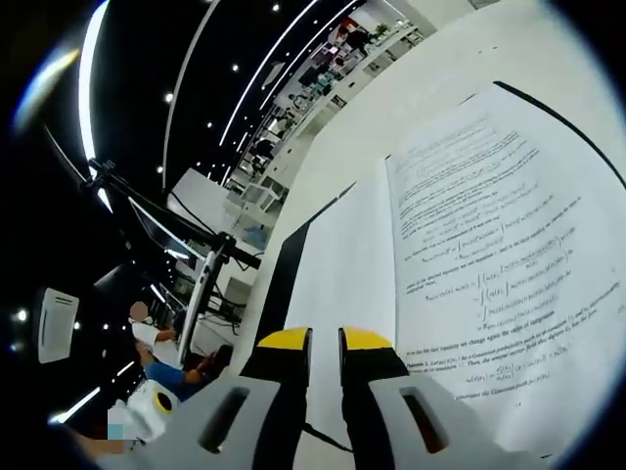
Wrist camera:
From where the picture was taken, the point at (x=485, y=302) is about 79 mm away.
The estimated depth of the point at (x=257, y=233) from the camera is 3744 mm.
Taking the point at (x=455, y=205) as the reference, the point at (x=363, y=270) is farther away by 59 mm.
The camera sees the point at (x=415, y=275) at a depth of 130 mm.
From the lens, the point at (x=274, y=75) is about 4465 mm away.
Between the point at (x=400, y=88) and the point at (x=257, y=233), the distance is 3662 mm.
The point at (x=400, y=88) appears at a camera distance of 356 mm.
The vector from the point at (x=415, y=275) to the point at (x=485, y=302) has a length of 56 mm.
